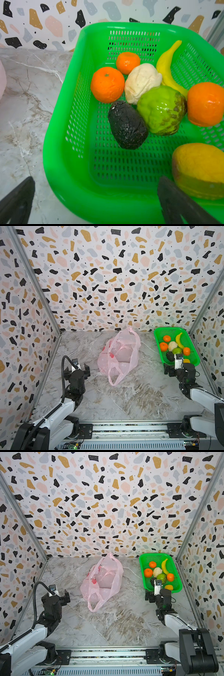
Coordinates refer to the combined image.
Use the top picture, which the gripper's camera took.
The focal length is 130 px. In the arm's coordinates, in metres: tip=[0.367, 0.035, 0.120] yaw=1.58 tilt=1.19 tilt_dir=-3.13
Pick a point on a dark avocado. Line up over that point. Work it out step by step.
Dark avocado: pixel (126, 125)
Going straight down, the gripper lands at: (97, 187)
Gap right in the image ≈ 0.043 m
Gap up in the image ≈ 0.083 m
Image right, in the arm's axes = (cos(yaw), sin(yaw)) = (cos(1.58), sin(1.58)) = (-0.009, 1.000)
Image up, in the arm's axes = (-sin(yaw), cos(yaw)) = (-1.000, -0.009)
Move = gap right × image right + gap up × image up = 0.043 × (-0.009, 1.000) + 0.083 × (-1.000, -0.009) = (-0.083, 0.042) m
Target = tip + move = (0.367, 0.035) + (-0.083, 0.042) = (0.284, 0.077) m
Distance to move = √((-0.083)² + 0.042²) = 0.093 m
Already lined up (within 0.02 m)? 0.093 ≥ 0.02, so no
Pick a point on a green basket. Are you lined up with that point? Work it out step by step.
Green basket: pixel (56, 155)
Going straight down, the gripper lands at: (97, 187)
Gap right in the image ≈ -0.039 m
Gap up in the image ≈ 0.023 m
Image right, in the arm's axes = (cos(yaw), sin(yaw)) = (cos(1.58), sin(1.58)) = (-0.009, 1.000)
Image up, in the arm's axes = (-sin(yaw), cos(yaw)) = (-1.000, -0.009)
Move = gap right × image right + gap up × image up = -0.039 × (-0.009, 1.000) + 0.023 × (-1.000, -0.009) = (-0.023, -0.039) m
Target = tip + move = (0.367, 0.035) + (-0.023, -0.039) = (0.344, -0.004) m
Distance to move = √((-0.023)² + (-0.039)²) = 0.045 m
Lined up (within 0.02 m)? 0.045 ≥ 0.02, so no
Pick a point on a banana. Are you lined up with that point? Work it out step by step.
Banana: pixel (165, 66)
Going straight down, the gripper lands at: (97, 187)
Gap right in the image ≈ 0.168 m
Gap up in the image ≈ 0.261 m
Image right, in the arm's axes = (cos(yaw), sin(yaw)) = (cos(1.58), sin(1.58)) = (-0.009, 1.000)
Image up, in the arm's axes = (-sin(yaw), cos(yaw)) = (-1.000, -0.009)
Move = gap right × image right + gap up × image up = 0.168 × (-0.009, 1.000) + 0.261 × (-1.000, -0.009) = (-0.263, 0.166) m
Target = tip + move = (0.367, 0.035) + (-0.263, 0.166) = (0.104, 0.201) m
Distance to move = √((-0.263)² + 0.166²) = 0.311 m
Lined up (within 0.02 m)? 0.311 ≥ 0.02, so no
